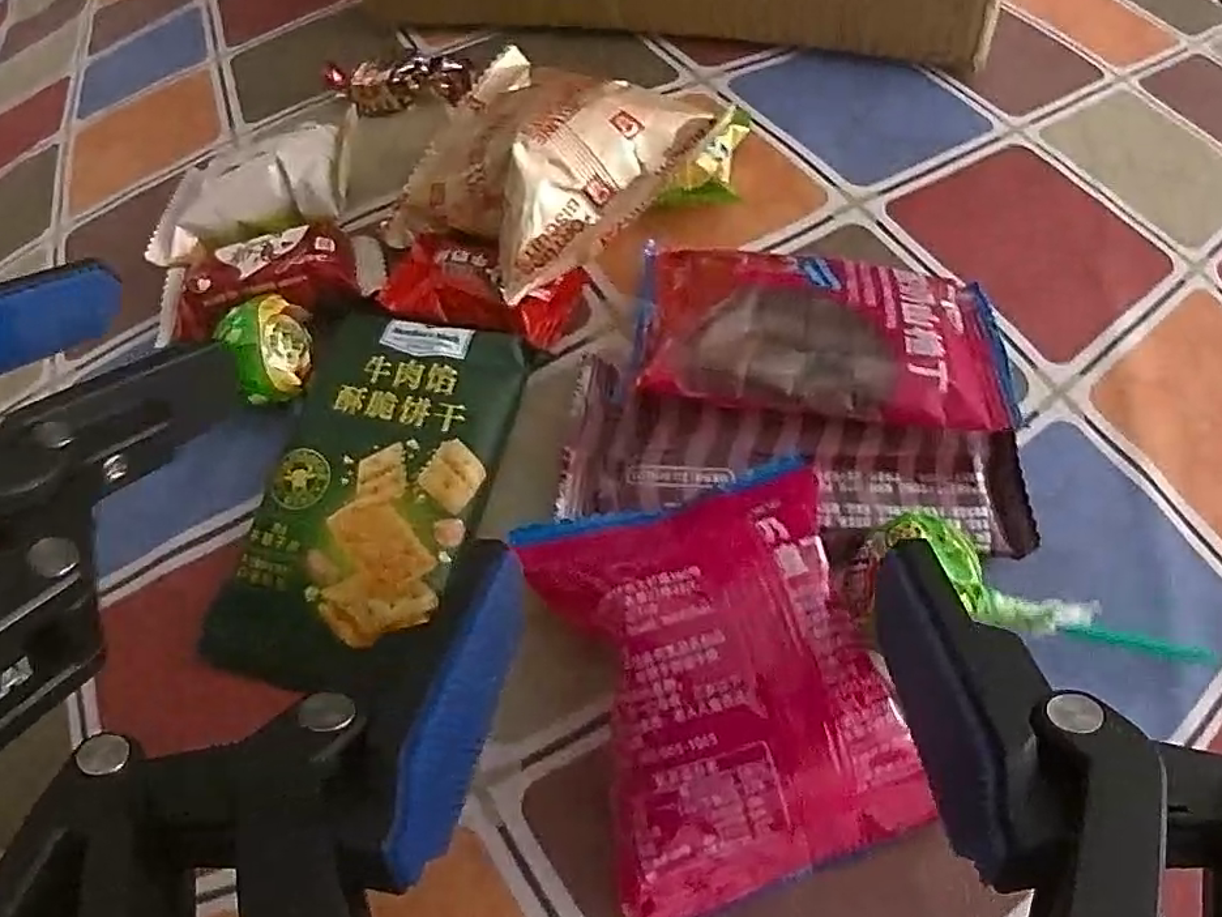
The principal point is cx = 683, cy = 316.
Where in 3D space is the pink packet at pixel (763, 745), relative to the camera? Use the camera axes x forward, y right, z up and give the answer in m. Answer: (0.107, 0.009, -0.059)
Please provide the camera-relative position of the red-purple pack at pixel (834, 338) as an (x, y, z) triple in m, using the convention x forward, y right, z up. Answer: (0.161, 0.027, 0.000)
